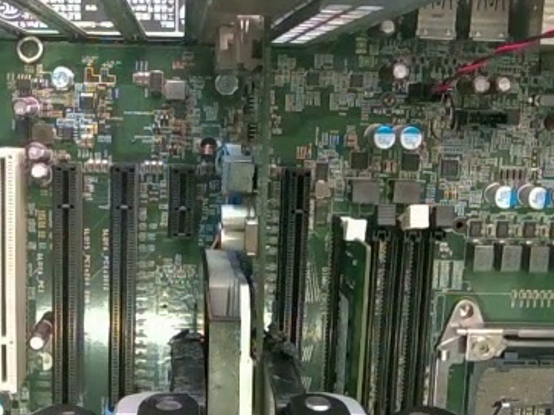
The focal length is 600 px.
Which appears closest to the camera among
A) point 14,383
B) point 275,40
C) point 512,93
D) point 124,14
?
point 124,14

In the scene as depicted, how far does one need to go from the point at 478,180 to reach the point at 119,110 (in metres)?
0.13

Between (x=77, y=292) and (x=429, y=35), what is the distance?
6.01 inches

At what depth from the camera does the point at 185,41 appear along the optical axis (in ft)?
0.68

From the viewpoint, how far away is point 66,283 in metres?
0.21

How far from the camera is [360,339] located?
22.6 cm

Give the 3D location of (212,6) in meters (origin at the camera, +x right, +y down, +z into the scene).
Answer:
(-0.014, -0.043, 0.125)

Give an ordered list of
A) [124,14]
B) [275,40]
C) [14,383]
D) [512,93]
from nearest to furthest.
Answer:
[124,14]
[275,40]
[14,383]
[512,93]

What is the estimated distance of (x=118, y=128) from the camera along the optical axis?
0.21m

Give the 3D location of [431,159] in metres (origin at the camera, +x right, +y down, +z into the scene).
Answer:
(0.056, -0.018, 0.228)

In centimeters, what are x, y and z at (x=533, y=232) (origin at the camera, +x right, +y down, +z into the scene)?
(9.4, 0.9, 23.8)

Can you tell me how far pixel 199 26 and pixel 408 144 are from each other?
0.09 meters

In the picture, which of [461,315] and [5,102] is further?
[461,315]

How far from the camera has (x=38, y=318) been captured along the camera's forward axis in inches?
8.43

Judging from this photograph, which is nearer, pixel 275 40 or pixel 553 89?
pixel 275 40

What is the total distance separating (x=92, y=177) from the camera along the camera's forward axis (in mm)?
210

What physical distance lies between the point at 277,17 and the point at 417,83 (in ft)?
0.30

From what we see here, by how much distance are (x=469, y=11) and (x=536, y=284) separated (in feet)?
0.35

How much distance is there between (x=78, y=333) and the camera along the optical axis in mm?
218

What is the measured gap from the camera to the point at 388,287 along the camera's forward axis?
233mm

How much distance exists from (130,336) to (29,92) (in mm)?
96

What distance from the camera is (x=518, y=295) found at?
0.793 feet

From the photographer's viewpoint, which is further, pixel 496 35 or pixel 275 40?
pixel 496 35
